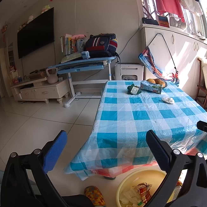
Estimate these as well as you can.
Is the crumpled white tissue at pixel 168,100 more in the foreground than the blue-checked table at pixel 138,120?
Nope.
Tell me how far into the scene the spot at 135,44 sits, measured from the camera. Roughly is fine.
About 1143 millimeters.
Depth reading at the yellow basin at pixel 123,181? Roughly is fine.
About 267 millimeters.
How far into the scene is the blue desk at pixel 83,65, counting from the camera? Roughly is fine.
About 1021 millimeters.
